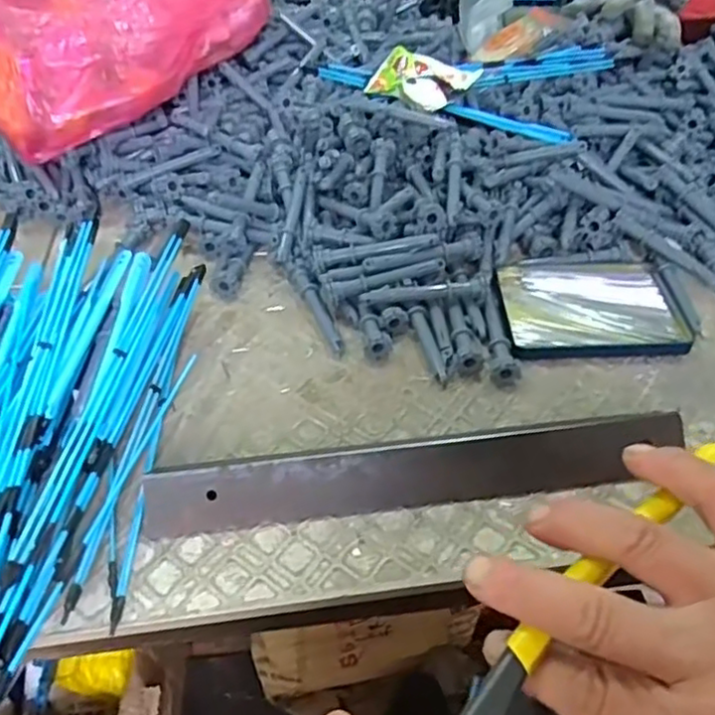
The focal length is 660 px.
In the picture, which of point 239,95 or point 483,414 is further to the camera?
point 239,95

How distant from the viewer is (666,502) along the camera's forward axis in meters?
0.24

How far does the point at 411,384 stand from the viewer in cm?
45.2

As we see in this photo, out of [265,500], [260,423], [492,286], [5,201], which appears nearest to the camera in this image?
[265,500]

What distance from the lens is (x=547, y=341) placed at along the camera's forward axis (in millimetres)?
514

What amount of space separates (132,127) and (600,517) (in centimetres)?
55.4

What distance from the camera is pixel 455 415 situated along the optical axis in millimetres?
435

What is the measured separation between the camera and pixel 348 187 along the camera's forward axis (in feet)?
1.86

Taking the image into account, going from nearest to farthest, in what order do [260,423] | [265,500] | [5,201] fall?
[265,500] → [260,423] → [5,201]

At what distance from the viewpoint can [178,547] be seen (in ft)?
1.21

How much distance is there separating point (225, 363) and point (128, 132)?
28.1 centimetres

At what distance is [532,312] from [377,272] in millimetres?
132

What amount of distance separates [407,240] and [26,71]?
0.34 m

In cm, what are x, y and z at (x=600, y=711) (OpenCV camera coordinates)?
(7.6, 11.0, 20.5)

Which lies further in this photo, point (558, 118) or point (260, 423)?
point (558, 118)

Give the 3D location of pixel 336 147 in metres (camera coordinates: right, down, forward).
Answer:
(-0.019, -0.190, 0.598)

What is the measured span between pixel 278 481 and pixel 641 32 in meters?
0.60

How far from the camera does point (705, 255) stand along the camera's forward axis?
0.54m

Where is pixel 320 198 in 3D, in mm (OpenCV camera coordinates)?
(-32, -137, 568)

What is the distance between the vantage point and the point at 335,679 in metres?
0.97

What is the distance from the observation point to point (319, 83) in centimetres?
62.7

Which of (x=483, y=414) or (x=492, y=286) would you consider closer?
(x=483, y=414)

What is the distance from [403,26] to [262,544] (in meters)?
0.62
